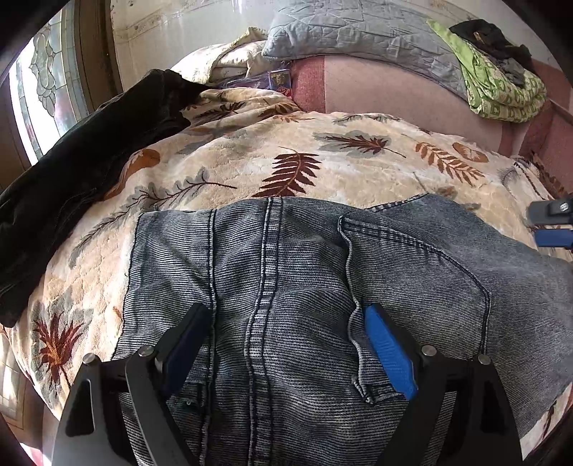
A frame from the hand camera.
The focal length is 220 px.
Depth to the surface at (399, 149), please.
31.9 centimeters
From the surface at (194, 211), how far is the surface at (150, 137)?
32.3 centimeters
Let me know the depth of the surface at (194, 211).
14.6 centimeters
